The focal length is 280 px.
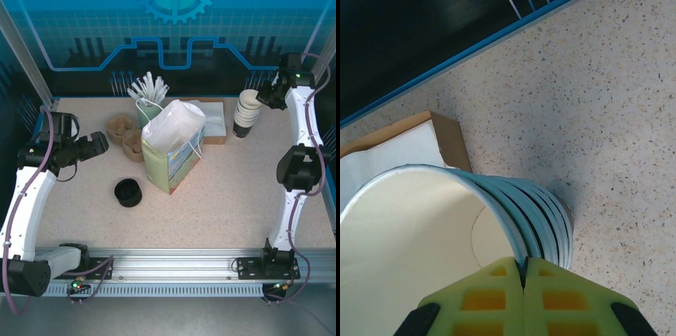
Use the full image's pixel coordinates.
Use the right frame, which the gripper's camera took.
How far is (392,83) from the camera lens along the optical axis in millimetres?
383

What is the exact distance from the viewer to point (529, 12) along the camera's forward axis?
31.9cm

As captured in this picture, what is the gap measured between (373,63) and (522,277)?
0.345 metres

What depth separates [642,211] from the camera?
10.22 inches

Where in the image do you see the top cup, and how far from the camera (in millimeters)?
(400, 231), 143 millimeters

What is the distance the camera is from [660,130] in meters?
0.257

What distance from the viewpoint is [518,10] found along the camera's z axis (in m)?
0.315

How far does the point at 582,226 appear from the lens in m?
0.279

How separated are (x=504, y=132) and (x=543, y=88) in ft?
0.216

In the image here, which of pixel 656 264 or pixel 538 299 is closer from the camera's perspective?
pixel 538 299

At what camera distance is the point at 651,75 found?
26.3 cm

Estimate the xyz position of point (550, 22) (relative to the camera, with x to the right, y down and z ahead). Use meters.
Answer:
(0.047, -0.162, 0.304)

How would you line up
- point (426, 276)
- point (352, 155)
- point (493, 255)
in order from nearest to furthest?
point (426, 276), point (493, 255), point (352, 155)

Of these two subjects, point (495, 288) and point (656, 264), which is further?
point (656, 264)

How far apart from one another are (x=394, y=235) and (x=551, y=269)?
93 millimetres

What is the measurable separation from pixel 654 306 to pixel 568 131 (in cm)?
19.0

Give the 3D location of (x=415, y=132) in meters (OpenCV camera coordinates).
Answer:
(-0.102, -0.040, 0.308)

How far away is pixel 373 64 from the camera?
0.338m
